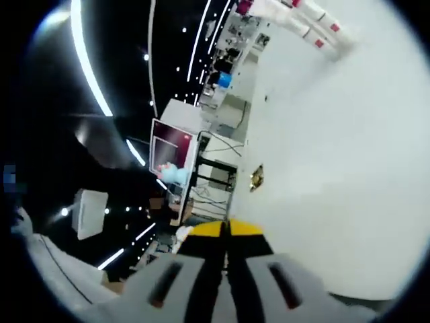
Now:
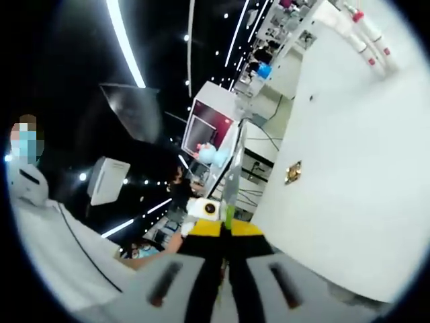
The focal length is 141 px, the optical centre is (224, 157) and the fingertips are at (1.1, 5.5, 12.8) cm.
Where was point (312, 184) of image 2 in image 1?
[276, 186]
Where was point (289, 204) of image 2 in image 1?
[257, 211]
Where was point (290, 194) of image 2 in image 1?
[256, 200]
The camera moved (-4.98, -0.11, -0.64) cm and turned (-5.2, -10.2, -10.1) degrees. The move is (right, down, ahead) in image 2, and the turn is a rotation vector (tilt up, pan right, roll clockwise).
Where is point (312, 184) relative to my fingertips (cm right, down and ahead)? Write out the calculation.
In image 1: (276, 186)
Lens distortion: too large to triangulate
Depth by eye ≈ 26.6 cm
Right of the camera ≈ 19.5 cm
Down from the camera ≈ 6.0 cm
From the fingertips = (right, down, depth) − fingertips = (19.5, 6.0, 26.6) − (1.1, 5.5, 12.8) = (18.4, 0.5, 13.8) cm
Between the fingers? no
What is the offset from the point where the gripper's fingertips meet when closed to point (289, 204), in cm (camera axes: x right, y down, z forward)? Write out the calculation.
In image 1: (257, 211)
Lens distortion: too large to triangulate
Depth by eye ≈ 30.8 cm
Right of the camera ≈ 16.2 cm
Down from the camera ≈ 11.7 cm
From the fingertips = (right, down, depth) − fingertips = (16.2, 11.7, 30.8) − (1.1, 5.5, 12.8) = (15.1, 6.2, 18.0) cm
Between the fingers? no
